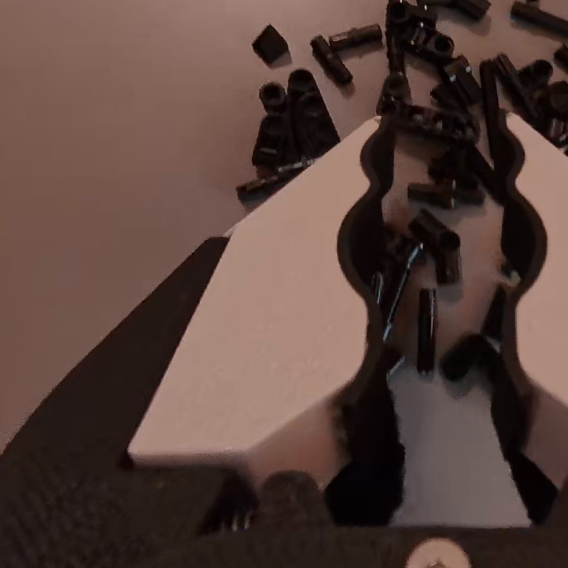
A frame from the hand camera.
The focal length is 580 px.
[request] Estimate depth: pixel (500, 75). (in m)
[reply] The camera is 0.16 m from pixel (500, 75).
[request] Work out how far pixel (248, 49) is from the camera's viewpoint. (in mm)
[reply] Maybe 176 mm.
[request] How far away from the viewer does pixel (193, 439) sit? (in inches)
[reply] Around 3 in.
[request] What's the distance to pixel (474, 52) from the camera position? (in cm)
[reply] Around 17 cm.
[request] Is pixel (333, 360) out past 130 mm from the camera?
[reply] nope
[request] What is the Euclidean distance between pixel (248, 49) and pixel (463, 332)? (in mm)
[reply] Best guess: 107 mm.
